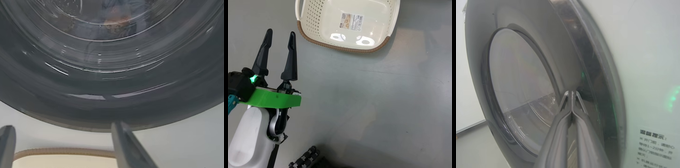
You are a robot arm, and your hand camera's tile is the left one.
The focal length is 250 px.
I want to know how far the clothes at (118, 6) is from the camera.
About 0.386 metres from the camera.
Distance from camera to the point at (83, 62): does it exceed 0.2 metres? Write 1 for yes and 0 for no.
1
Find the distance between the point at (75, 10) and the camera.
Depth: 0.379 metres.
